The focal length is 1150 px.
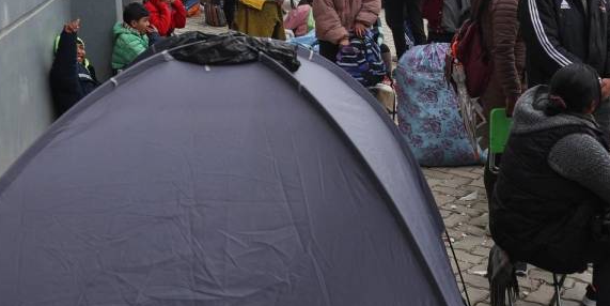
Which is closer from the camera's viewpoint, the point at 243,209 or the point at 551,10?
the point at 243,209

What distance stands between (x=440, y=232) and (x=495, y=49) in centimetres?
149

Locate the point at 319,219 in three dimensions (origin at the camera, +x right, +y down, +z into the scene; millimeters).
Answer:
(54, 240, 4137)

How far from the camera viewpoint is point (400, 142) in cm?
552

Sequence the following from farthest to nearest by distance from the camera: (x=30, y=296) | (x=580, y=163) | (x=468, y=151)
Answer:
(x=468, y=151) > (x=580, y=163) > (x=30, y=296)

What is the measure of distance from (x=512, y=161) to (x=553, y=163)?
0.84 ft

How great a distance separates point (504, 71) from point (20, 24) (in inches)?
124

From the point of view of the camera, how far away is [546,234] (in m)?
5.22

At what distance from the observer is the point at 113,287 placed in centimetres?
393

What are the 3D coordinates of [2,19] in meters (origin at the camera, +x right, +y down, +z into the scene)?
(-1.82, -0.80, 6.94)

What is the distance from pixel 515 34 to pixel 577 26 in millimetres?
642

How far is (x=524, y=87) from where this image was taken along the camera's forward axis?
6679 mm

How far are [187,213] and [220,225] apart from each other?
5.0 inches

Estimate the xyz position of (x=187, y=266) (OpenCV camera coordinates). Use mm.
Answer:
(-407, 394, 3981)

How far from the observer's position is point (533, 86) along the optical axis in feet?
20.4

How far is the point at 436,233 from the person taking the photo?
519 centimetres

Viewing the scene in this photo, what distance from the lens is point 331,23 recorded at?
27.6 ft

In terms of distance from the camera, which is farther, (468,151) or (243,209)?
(468,151)

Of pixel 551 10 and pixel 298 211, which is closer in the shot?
pixel 298 211

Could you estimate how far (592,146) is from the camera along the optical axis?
5.02 meters

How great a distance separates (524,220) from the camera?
208 inches

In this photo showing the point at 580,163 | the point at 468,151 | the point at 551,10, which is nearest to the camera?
the point at 580,163

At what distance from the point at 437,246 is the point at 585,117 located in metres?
1.00
